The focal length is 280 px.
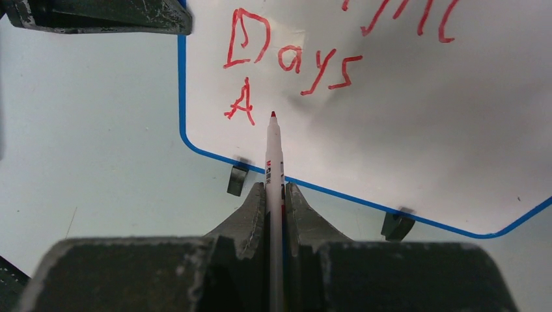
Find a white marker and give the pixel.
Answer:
(275, 156)

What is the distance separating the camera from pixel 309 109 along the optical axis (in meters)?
0.200

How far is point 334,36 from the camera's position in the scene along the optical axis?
164 millimetres

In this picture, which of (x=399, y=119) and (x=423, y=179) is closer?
(x=399, y=119)

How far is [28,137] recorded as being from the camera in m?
0.262

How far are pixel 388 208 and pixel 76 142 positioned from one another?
296 millimetres

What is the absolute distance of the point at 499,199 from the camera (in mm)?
218

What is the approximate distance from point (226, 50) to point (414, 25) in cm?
11.3

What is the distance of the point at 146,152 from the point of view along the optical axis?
26.4 centimetres

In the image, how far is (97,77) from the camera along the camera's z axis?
0.891ft

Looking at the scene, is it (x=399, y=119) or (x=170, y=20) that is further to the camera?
(x=399, y=119)

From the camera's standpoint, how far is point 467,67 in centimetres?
16.1

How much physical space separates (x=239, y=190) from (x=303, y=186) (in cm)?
5.7

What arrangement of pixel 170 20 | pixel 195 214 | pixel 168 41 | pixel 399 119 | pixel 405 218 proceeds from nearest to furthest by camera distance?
pixel 170 20 < pixel 399 119 < pixel 405 218 < pixel 195 214 < pixel 168 41

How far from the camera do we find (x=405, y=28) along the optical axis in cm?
15.4

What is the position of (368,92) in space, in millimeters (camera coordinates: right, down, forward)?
(59, -43, 183)

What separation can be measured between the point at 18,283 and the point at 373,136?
0.326 meters

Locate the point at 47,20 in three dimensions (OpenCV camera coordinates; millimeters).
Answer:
(-115, -69, 138)
